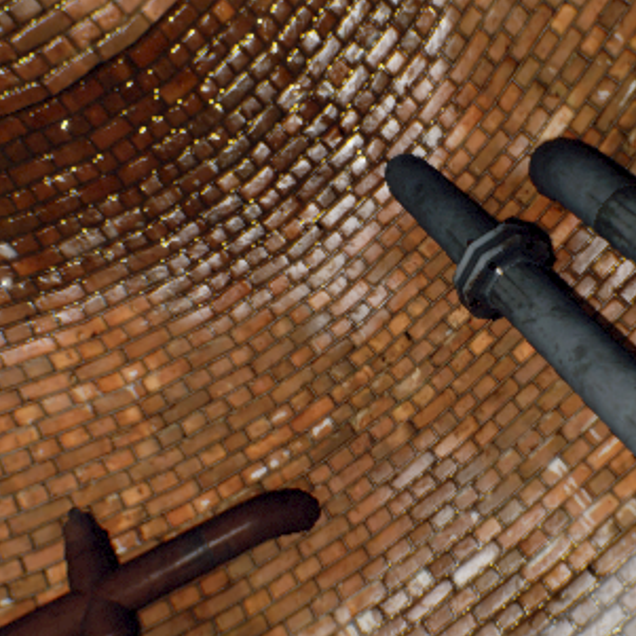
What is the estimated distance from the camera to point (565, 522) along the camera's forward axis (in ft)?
10.1

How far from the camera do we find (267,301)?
12.2 feet

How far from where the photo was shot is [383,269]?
365 cm

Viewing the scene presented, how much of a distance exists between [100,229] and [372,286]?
1366 millimetres

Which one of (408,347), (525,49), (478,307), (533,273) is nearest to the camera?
(533,273)

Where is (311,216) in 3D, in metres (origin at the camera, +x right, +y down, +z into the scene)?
(0.00, -0.54, 3.64)

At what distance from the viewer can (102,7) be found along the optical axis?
9.72 ft

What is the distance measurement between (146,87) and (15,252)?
3.22ft

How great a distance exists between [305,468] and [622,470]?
5.30 feet

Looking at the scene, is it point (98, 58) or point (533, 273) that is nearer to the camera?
point (533, 273)

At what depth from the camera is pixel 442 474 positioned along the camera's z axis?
3445 mm

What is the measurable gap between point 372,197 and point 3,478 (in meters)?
2.23

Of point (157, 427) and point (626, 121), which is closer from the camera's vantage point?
point (626, 121)

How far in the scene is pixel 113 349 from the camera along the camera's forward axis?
3.67 meters

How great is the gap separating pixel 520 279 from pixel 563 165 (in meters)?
0.55

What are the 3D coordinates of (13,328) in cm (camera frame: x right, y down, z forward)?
(-139, 4, 355)

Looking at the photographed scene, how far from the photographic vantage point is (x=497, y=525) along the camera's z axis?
324cm

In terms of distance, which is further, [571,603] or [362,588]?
[362,588]

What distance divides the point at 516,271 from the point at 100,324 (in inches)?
82.3

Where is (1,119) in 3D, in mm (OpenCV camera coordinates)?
(-1323, -868, 3223)

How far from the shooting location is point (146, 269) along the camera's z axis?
3.64m

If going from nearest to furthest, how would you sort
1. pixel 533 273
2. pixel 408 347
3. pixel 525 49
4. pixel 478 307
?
pixel 533 273
pixel 478 307
pixel 525 49
pixel 408 347

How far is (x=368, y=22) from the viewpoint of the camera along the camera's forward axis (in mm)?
3298
